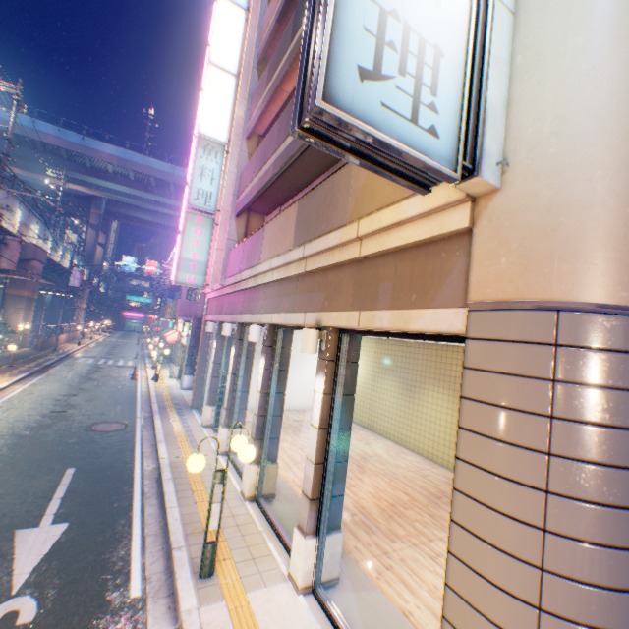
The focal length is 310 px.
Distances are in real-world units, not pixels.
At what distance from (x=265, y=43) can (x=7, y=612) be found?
16.1 meters

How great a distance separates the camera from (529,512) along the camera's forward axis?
2414 millimetres

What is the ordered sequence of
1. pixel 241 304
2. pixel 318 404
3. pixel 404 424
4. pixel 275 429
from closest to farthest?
pixel 318 404, pixel 275 429, pixel 241 304, pixel 404 424

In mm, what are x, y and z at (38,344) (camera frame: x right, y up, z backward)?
(-23927, -2602, -27297)

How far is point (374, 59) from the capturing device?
7.11 feet

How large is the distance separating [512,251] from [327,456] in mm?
4099

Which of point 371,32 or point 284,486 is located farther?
point 284,486

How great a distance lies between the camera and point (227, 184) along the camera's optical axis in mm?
13891

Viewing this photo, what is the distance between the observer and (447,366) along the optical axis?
1180cm

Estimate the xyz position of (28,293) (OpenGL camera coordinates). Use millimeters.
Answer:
(-25037, 1847, -27484)

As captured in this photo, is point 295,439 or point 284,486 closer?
point 284,486

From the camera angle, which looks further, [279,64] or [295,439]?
[295,439]

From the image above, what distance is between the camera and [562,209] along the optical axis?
2551 millimetres

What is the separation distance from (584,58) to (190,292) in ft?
90.7

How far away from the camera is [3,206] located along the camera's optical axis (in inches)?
867

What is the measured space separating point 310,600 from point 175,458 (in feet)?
19.7

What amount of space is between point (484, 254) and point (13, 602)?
7.64 metres

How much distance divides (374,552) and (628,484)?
534cm

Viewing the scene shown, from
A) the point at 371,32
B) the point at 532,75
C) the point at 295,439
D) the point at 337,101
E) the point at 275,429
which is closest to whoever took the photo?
the point at 337,101

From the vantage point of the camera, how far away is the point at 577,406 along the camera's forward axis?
7.72ft

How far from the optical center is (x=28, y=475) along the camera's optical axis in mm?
7828

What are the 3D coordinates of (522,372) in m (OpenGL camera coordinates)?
(1.69, -0.48, -2.56)

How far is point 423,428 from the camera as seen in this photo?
12367 millimetres
